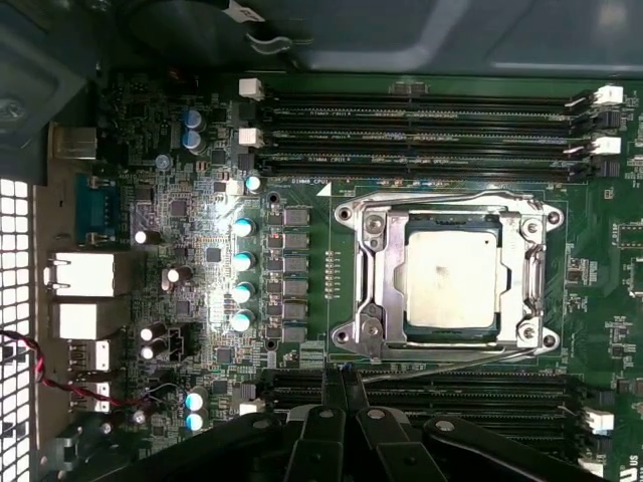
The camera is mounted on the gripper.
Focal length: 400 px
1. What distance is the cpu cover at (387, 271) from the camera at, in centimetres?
roughly 17.3 centimetres
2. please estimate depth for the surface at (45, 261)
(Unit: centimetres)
roughly 15.0 centimetres
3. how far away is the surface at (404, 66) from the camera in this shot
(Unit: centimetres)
roughly 17.4 centimetres
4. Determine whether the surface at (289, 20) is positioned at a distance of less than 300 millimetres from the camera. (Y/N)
Y
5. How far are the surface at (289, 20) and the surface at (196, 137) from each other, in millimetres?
roughly 61 millimetres
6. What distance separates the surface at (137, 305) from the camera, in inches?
roughly 7.1 inches
